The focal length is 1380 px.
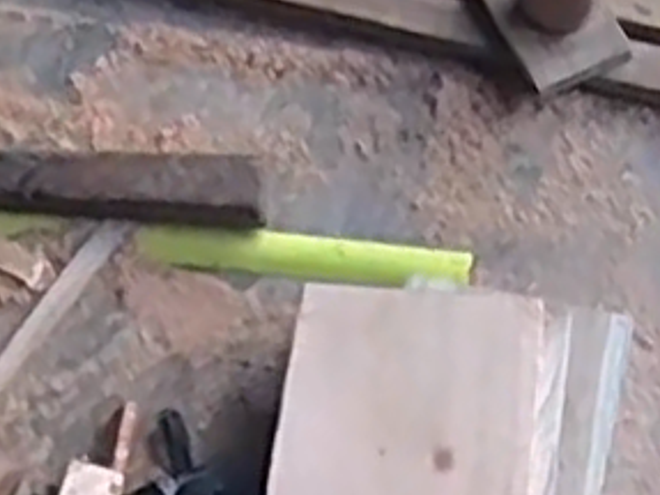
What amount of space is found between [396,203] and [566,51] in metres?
0.111

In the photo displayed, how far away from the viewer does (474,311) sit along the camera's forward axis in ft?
1.888

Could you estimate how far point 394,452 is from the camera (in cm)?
54.8

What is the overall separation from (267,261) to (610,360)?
0.168 m

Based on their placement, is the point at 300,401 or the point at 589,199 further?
the point at 589,199

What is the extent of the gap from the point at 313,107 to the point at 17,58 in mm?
159

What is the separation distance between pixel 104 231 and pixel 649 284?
0.259 meters

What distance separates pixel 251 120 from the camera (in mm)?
692

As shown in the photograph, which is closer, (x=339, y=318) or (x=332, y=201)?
(x=339, y=318)

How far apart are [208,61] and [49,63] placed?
0.271ft

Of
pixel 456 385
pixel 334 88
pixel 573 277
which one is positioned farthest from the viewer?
pixel 334 88

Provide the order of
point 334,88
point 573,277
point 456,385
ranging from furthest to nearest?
point 334,88
point 573,277
point 456,385

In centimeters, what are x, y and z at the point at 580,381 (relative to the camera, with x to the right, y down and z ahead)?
(10.8, 5.7, 58.8)

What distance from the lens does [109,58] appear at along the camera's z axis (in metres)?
0.723

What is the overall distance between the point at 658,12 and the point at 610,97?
0.160ft

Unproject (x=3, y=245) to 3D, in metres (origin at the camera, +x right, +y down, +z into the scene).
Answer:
(-0.154, -0.001, 0.675)

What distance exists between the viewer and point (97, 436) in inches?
24.65

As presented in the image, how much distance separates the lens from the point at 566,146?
2.188 feet

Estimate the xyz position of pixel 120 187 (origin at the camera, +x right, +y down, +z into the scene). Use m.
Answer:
(-0.096, -0.028, 0.655)

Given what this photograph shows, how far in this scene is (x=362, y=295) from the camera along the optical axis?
0.587m

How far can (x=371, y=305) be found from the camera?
58.5cm

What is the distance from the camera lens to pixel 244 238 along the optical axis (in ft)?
2.170
